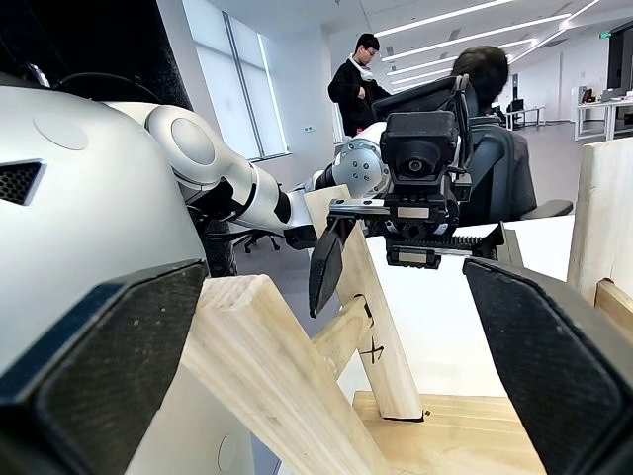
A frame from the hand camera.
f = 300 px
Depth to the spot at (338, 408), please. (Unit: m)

I'd estimate 0.168 meters.

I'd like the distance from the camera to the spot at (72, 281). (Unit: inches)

It's roughly 5.6 inches from the lens.

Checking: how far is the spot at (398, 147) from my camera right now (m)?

The depth is 0.194 meters.

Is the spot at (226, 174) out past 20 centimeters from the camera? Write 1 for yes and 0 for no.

1

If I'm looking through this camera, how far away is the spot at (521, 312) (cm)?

The camera is 7.0 centimeters from the spot at (521, 312).

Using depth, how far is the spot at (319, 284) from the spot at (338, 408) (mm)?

I'd say 78 millimeters.

